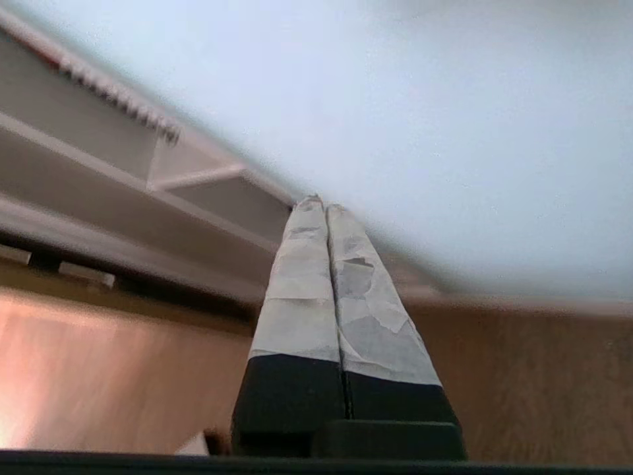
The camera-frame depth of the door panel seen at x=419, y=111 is 31 cm.
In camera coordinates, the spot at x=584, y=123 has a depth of 30 cm.
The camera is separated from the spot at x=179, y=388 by 128 cm.
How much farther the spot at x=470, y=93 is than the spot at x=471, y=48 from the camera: 4 cm.
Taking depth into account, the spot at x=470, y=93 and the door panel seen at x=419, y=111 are 4 cm apart.
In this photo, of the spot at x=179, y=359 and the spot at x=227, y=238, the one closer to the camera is the spot at x=227, y=238.
